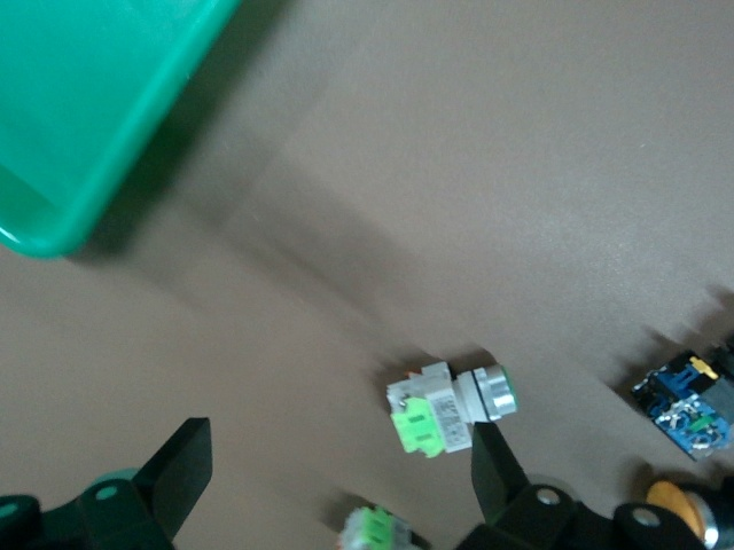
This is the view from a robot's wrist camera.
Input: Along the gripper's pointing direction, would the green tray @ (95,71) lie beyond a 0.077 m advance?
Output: No.
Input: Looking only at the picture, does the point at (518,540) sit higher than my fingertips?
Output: No.
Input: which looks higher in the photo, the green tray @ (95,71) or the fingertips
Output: The green tray @ (95,71).
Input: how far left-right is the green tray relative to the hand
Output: 0.121 m left.
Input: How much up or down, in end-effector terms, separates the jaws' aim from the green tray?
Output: 0.157 m up.
